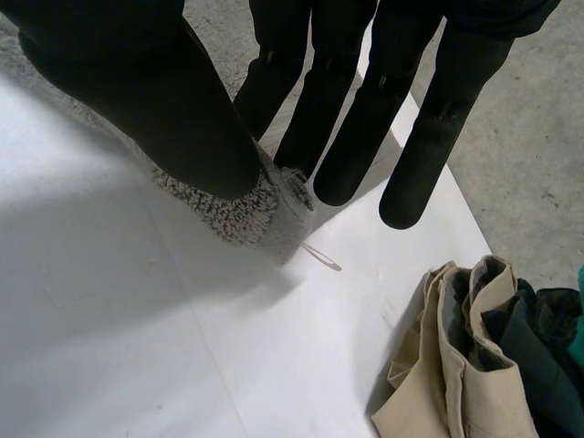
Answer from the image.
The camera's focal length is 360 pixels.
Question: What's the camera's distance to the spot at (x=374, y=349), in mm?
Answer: 266

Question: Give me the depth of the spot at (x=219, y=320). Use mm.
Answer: 187

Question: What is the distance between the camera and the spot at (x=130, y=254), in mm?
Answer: 167

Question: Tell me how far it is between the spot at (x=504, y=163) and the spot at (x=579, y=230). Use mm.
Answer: 139

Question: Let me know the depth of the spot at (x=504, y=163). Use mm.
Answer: 553

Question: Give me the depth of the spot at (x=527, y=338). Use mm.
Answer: 223

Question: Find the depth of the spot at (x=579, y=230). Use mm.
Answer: 514

